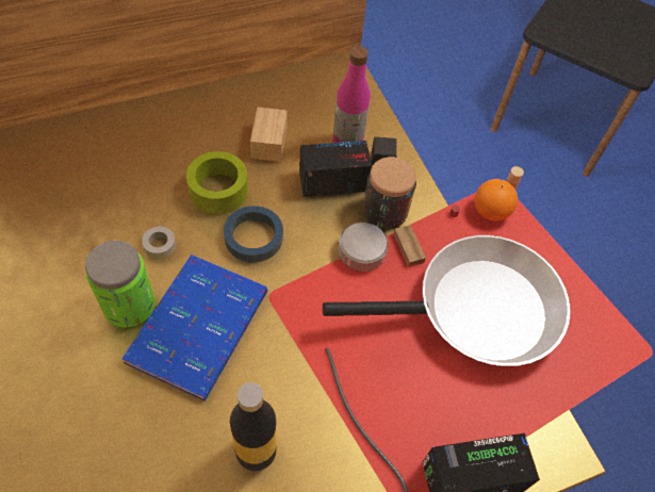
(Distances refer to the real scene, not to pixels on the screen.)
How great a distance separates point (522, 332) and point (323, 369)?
13.23 inches

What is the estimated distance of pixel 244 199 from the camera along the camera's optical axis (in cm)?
122.0

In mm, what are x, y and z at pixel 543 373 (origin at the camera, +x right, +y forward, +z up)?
(346, 1076, -204)

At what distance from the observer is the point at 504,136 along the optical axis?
2.591m

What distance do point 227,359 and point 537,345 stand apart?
0.498 metres

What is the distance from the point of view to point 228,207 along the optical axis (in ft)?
3.918

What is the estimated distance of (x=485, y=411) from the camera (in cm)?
103.6

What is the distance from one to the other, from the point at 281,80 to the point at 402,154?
307mm

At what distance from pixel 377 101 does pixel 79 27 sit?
58.3cm

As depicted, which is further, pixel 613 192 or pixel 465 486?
pixel 613 192

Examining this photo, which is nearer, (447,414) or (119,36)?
(447,414)

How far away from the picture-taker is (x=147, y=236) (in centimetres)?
114.8

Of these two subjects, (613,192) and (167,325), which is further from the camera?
(613,192)

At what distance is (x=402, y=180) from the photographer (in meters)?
1.132

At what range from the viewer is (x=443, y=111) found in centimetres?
264.5

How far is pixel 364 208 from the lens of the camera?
1.200 metres

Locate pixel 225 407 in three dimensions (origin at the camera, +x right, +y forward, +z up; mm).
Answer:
(-155, 1015, -244)
